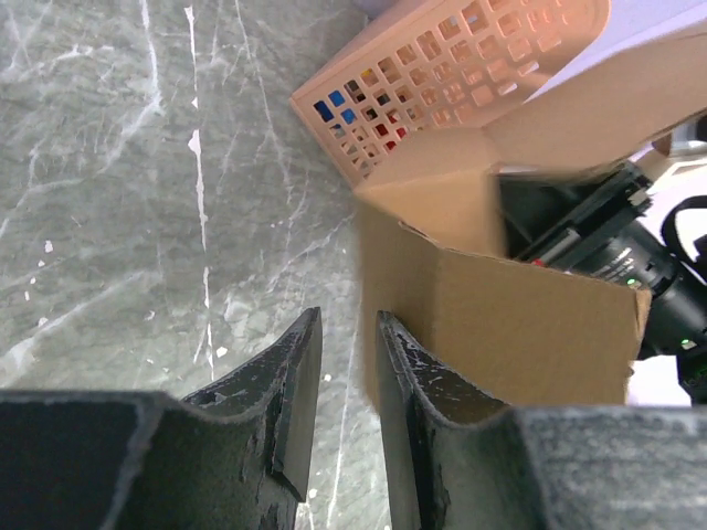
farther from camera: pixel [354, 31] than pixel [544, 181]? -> Yes.
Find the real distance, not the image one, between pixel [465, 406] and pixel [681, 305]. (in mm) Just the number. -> 291
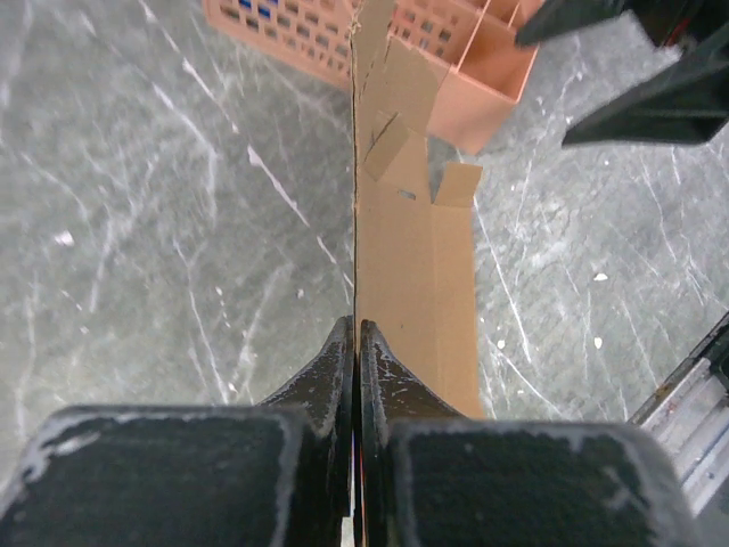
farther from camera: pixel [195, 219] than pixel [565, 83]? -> No.
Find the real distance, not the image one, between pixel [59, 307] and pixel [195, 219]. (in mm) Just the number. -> 129
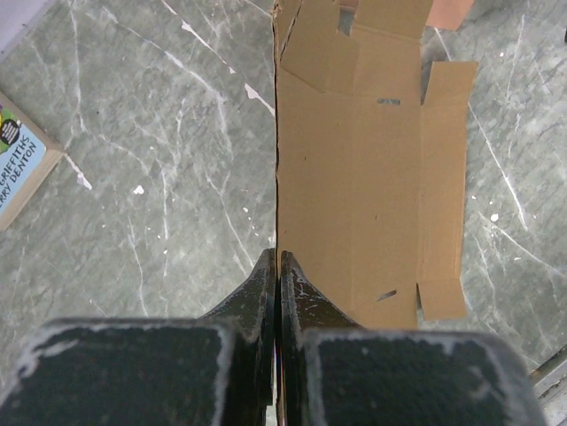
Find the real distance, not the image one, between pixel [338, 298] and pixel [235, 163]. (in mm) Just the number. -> 192
